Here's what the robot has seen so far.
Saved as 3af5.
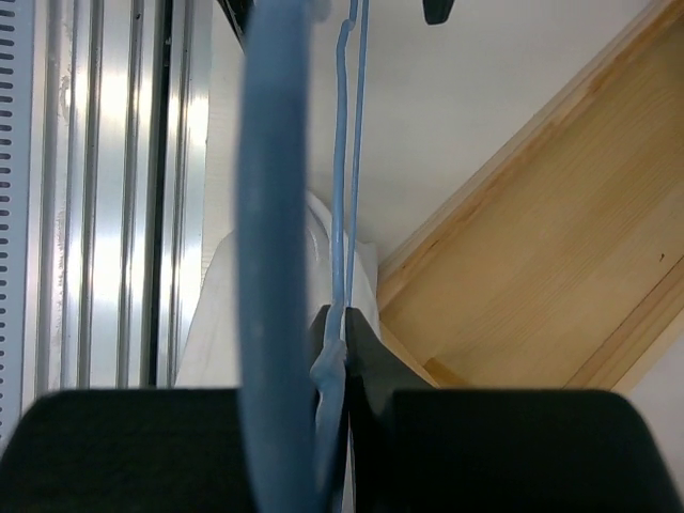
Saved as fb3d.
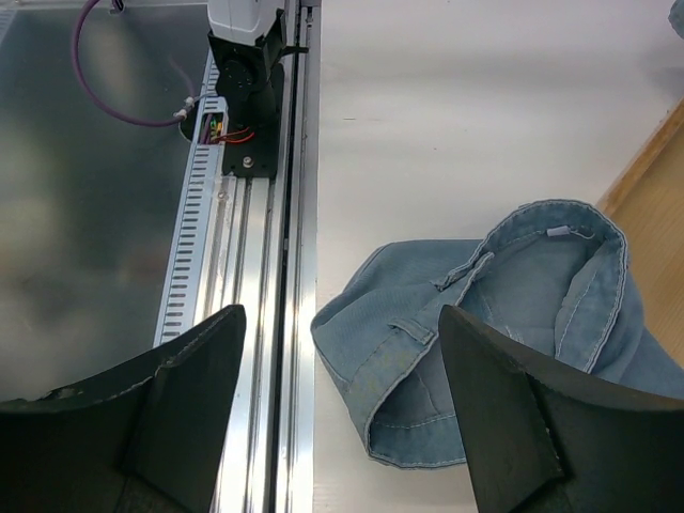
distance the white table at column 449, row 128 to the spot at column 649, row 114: 279 millimetres
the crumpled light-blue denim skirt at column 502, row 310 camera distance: 394 millimetres
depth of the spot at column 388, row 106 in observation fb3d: 584 millimetres
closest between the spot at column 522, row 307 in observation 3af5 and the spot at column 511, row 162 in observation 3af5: The spot at column 511, row 162 in observation 3af5
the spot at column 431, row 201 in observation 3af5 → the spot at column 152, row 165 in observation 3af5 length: 245 millimetres
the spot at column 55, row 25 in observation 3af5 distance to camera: 325 millimetres
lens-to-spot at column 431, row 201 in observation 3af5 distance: 389 millimetres
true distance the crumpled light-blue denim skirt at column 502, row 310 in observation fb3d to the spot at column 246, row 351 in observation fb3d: 261 millimetres
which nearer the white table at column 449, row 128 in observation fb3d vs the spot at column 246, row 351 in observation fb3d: The spot at column 246, row 351 in observation fb3d
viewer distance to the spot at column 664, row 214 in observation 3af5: 432 millimetres
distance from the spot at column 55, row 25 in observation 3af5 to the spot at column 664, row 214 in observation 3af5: 587 millimetres
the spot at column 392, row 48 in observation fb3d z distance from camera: 635 millimetres
